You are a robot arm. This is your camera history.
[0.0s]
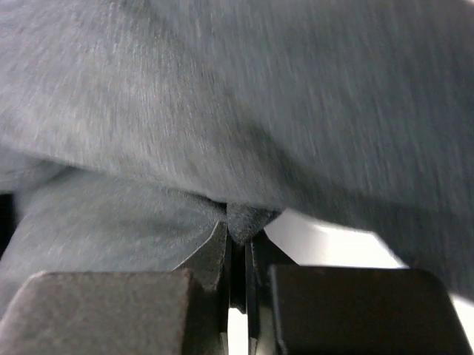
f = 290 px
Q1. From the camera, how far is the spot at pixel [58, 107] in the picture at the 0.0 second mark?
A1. 15.1 centimetres

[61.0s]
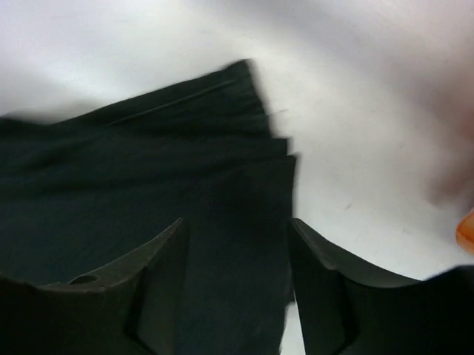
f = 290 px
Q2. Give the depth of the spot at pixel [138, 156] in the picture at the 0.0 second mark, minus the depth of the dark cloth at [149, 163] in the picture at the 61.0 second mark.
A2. -7.9 centimetres

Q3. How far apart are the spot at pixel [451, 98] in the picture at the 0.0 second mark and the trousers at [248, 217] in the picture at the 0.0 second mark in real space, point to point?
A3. 8.5 centimetres

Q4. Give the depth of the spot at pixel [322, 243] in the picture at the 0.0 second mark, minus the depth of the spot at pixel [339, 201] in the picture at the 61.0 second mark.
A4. -11.1 centimetres

